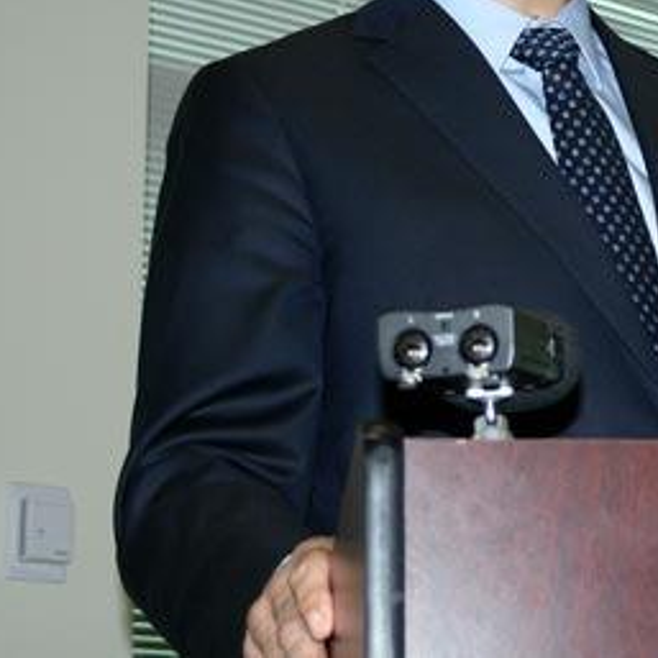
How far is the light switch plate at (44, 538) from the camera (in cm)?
318.0
